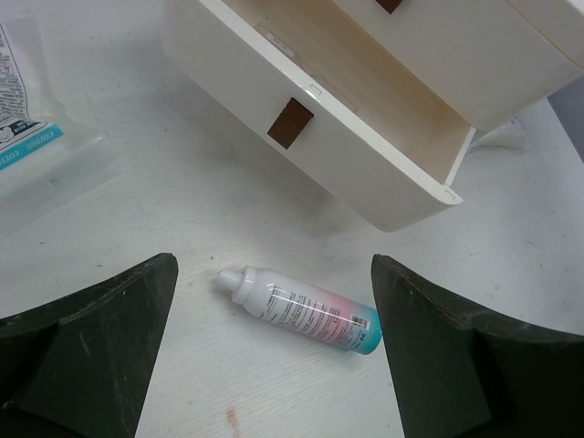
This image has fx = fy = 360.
To be level with the small white bottle, the gripper must still advance 55 millimeters.
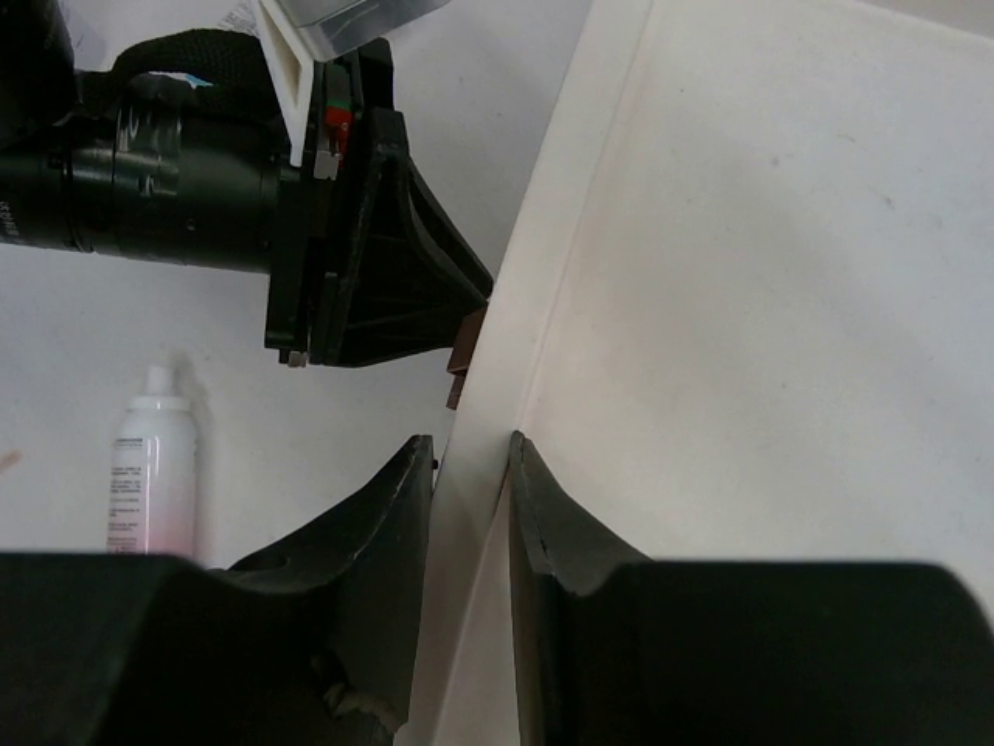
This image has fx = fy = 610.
To be level with the bottle, the gripper must still advance 93 millimeters.
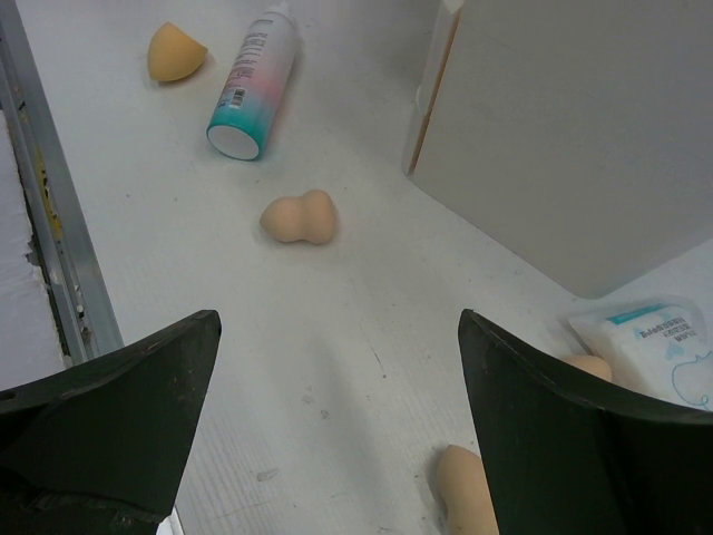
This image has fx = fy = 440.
To be level with the tan egg-shaped sponge seen at [176, 55], the gripper must still advance 290 millimeters.
